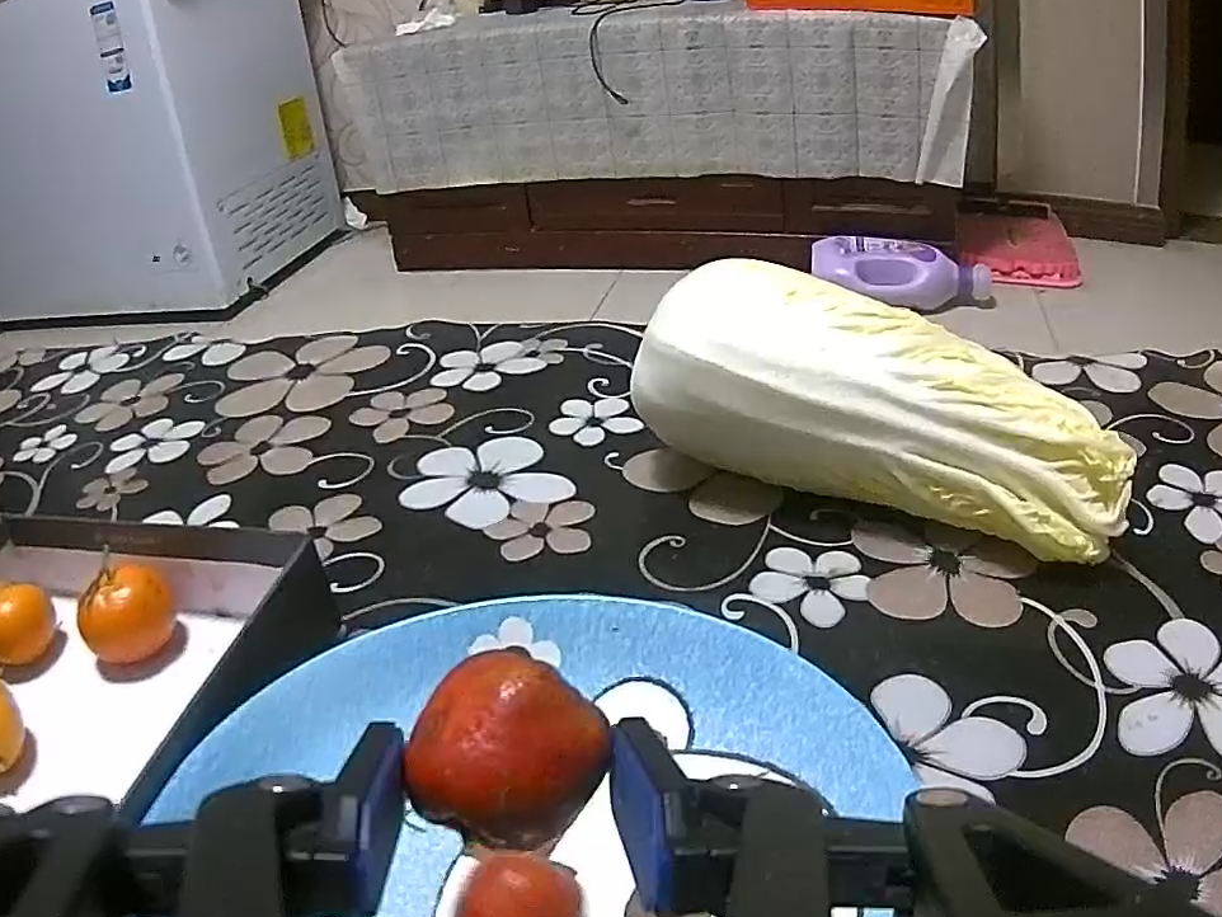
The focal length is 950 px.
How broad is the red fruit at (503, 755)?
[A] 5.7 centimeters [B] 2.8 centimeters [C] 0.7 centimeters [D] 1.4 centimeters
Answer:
[B] 2.8 centimeters
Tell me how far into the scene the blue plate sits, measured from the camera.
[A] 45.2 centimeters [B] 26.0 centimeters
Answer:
[B] 26.0 centimeters
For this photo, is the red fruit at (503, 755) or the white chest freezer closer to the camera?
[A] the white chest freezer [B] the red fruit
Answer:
[B] the red fruit
